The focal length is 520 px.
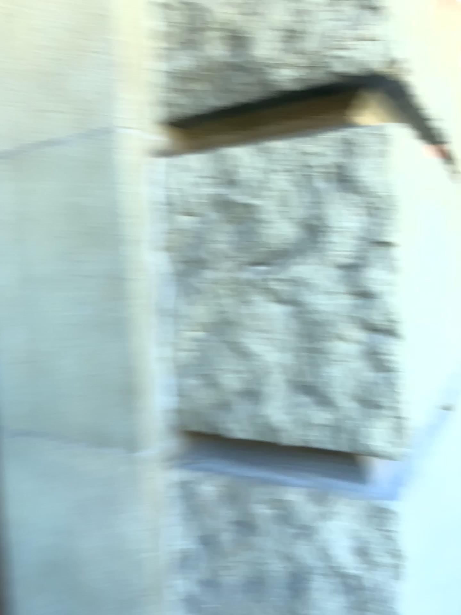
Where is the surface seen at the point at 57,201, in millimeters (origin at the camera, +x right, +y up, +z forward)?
(-288, 172, 859)

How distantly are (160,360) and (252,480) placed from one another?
0.79ft

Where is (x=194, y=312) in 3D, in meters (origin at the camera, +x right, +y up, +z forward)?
(-0.06, -0.01, 0.81)

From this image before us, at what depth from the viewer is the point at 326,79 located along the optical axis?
2.27 feet

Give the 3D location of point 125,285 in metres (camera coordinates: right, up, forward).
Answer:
(-0.17, 0.03, 0.82)

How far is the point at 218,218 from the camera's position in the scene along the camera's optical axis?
0.78 meters

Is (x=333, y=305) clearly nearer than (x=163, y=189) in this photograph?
Yes

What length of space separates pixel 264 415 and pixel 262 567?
0.25m

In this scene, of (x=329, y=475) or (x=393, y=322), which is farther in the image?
(x=329, y=475)

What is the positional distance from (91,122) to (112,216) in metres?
0.15

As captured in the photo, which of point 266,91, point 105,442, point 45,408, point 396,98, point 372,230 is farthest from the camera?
point 45,408

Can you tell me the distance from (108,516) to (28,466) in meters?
0.20

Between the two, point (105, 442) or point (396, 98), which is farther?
point (105, 442)

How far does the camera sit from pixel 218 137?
0.86 metres

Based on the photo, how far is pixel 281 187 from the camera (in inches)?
28.8

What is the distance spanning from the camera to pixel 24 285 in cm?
92

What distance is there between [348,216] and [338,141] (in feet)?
0.33

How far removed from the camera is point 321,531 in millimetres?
745

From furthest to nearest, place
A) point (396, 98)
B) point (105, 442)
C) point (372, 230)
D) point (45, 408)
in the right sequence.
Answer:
point (45, 408)
point (105, 442)
point (396, 98)
point (372, 230)

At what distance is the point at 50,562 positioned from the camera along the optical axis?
95 centimetres

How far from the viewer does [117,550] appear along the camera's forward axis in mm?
865

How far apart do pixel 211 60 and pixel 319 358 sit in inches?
18.5

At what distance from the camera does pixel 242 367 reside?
788mm
